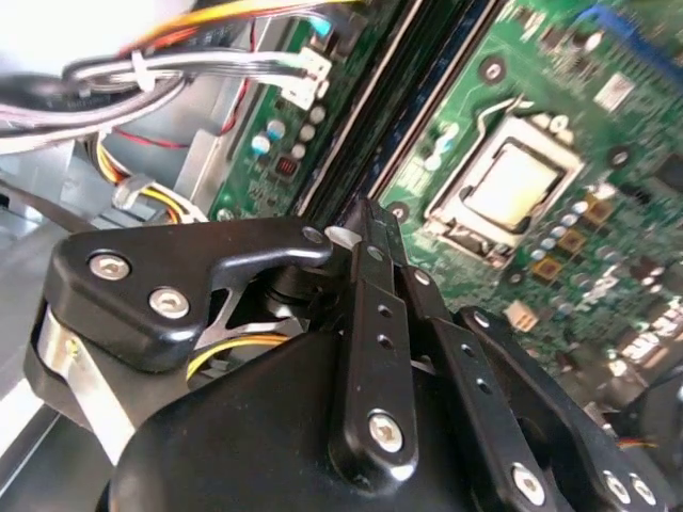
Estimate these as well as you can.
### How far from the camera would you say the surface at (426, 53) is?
Approximately 170 millimetres.

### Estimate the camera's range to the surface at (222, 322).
Looks like 98 millimetres.

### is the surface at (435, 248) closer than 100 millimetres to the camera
no

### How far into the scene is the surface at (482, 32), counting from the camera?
Roughly 170 millimetres from the viewpoint.

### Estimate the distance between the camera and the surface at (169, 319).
That's 68 millimetres.

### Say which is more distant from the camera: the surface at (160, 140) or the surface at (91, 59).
The surface at (160, 140) is further away.

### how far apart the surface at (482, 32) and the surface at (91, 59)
About 143 millimetres.

